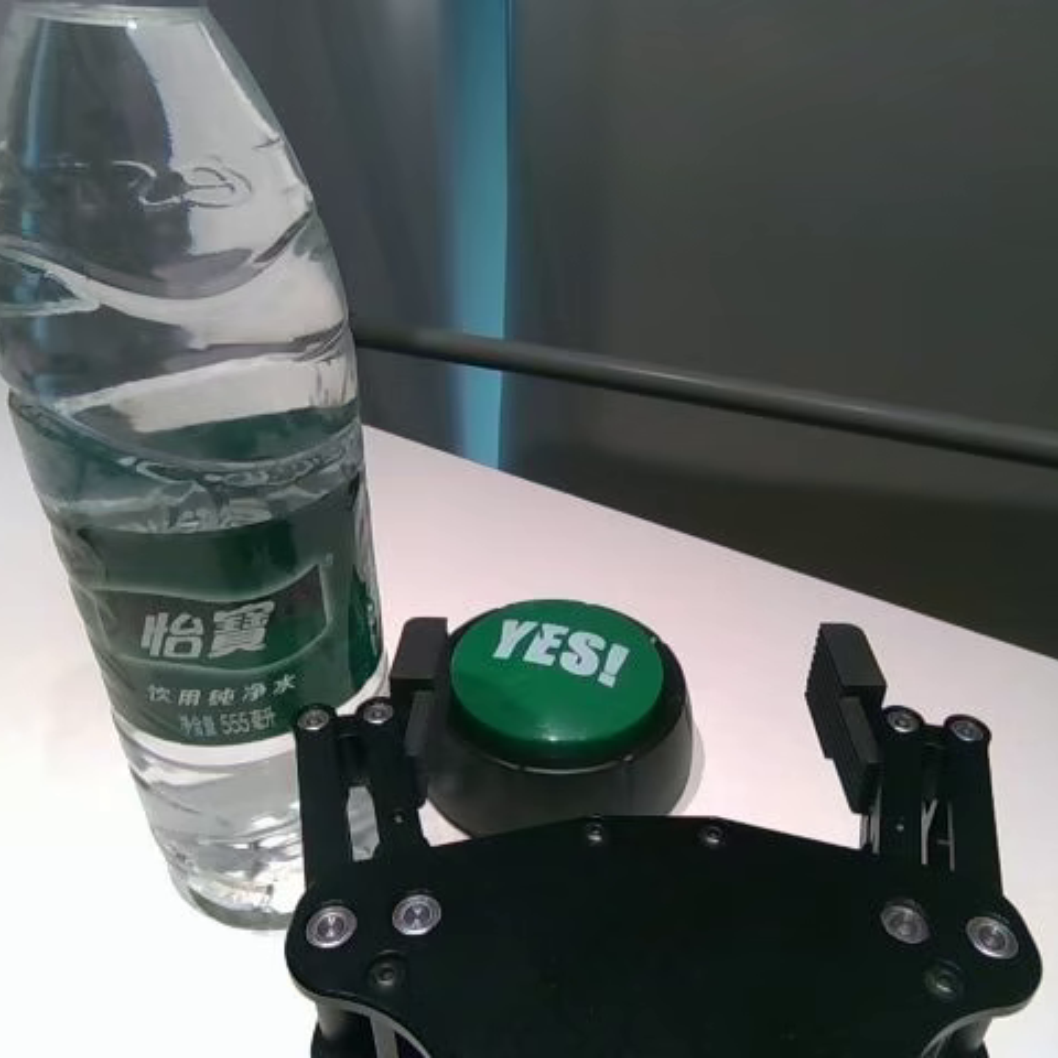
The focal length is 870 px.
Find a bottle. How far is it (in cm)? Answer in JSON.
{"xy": [168, 318], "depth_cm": 13.6}
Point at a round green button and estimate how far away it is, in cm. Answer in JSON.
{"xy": [556, 677], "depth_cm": 24.8}
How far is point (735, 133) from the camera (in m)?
0.738
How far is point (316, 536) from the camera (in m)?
0.168
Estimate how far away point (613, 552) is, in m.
0.376
